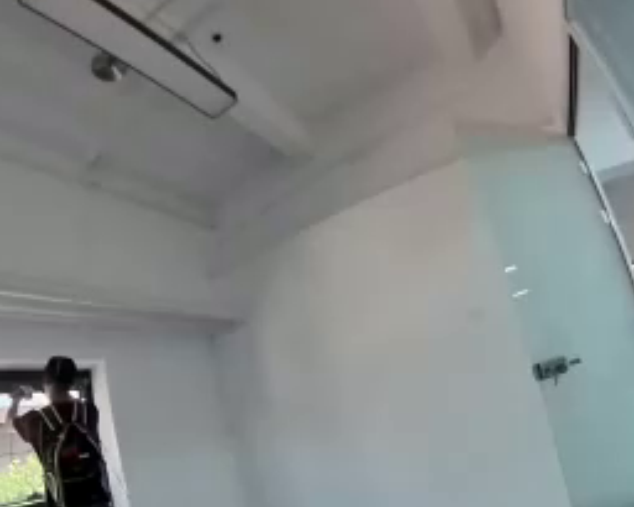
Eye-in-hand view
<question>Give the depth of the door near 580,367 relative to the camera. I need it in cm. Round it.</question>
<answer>About 130cm.</answer>
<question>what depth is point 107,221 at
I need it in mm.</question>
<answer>About 2857mm from the camera.</answer>
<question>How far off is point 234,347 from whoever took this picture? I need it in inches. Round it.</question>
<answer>123in.</answer>
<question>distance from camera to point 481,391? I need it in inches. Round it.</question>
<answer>76in or so.</answer>
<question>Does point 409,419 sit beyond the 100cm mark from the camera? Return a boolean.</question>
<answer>true</answer>
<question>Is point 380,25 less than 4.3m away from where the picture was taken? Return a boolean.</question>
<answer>true</answer>
